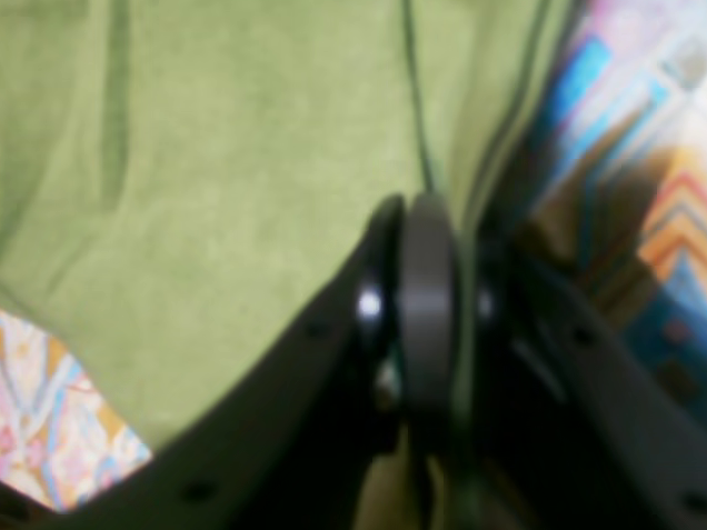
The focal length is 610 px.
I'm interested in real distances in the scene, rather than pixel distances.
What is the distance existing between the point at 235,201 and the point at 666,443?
114mm

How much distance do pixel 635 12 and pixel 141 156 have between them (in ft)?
0.405

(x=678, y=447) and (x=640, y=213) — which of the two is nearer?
(x=678, y=447)

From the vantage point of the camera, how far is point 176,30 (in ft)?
0.511

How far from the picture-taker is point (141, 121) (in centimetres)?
16.6

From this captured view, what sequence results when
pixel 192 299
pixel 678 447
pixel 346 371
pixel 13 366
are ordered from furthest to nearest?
pixel 13 366
pixel 192 299
pixel 346 371
pixel 678 447

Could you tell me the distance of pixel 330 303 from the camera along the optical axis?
0.094m

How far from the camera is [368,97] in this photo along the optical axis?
0.414 ft

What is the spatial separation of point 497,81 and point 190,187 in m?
0.084

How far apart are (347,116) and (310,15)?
0.023 meters

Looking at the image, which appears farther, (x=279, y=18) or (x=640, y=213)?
(x=279, y=18)

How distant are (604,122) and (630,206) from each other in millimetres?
16

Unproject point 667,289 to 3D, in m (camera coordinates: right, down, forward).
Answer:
(0.054, 0.004, 0.099)

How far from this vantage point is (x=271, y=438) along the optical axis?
68 mm

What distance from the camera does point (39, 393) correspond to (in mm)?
258

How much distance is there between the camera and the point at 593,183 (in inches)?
4.19

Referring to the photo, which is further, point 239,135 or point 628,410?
point 239,135

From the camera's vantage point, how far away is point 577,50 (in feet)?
0.339

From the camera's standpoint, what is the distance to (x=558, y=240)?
0.111 metres

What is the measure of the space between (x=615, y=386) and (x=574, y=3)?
6.8 cm

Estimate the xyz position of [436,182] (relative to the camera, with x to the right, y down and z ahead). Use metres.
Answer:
(0.017, -0.016, 0.118)

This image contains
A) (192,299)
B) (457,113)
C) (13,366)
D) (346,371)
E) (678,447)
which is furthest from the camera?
(13,366)

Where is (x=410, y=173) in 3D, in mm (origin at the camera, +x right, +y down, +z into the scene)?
(12, -18, 122)
